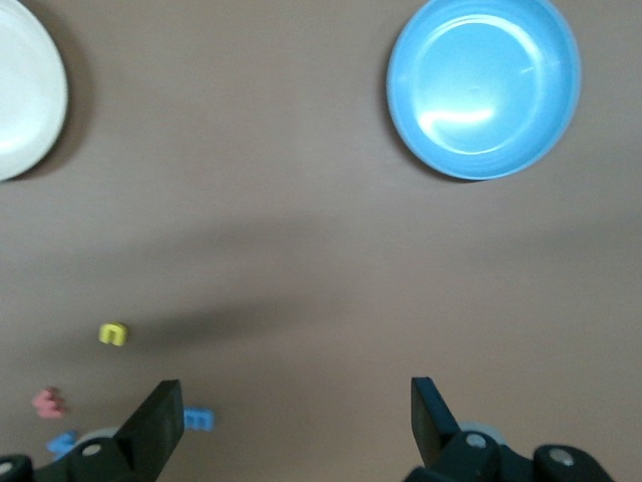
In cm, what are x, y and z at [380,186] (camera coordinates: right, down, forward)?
(6.4, -6.3, 43.5)

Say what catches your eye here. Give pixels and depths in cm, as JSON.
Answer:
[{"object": "blue plate", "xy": [483, 84], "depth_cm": 41.9}]

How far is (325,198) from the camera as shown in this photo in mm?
436

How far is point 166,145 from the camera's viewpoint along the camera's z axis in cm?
42.5

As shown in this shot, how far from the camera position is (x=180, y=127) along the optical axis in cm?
42.3

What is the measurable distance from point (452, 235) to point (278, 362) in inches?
9.94

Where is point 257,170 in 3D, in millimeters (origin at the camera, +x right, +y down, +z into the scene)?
(-73, -80, 430)

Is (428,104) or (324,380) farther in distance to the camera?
(324,380)

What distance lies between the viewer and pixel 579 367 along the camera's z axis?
469mm

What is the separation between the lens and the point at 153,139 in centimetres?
42.4

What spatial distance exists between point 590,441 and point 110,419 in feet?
1.952

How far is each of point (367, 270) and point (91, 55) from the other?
38.0 centimetres

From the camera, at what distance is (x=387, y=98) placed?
0.422 metres

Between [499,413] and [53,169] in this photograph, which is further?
[499,413]

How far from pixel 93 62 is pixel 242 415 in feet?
1.420

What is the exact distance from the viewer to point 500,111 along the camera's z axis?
1.388 ft

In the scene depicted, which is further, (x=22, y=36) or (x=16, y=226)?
(x=16, y=226)

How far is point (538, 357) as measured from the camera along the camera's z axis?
46.7cm
